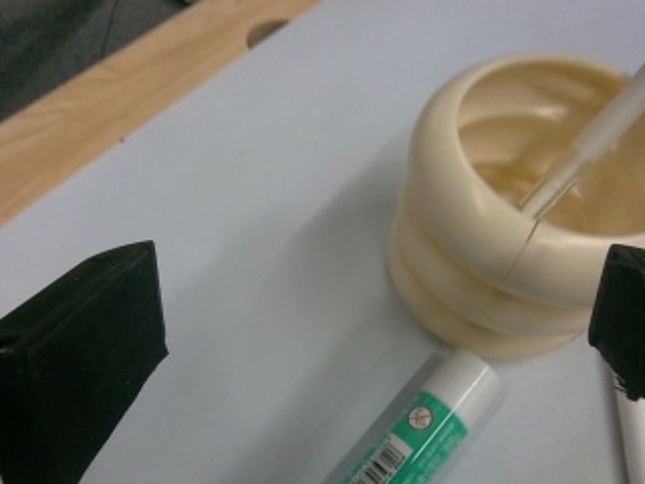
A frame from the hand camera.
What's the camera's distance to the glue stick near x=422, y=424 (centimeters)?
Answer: 16.9 cm.
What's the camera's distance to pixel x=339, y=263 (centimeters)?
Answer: 23.0 cm.
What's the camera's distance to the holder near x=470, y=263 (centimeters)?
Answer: 14.3 cm.
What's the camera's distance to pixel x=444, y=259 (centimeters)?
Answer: 15.9 cm.
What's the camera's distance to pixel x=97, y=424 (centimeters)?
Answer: 7.0 cm.
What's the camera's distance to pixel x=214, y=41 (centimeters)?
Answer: 35.0 cm.
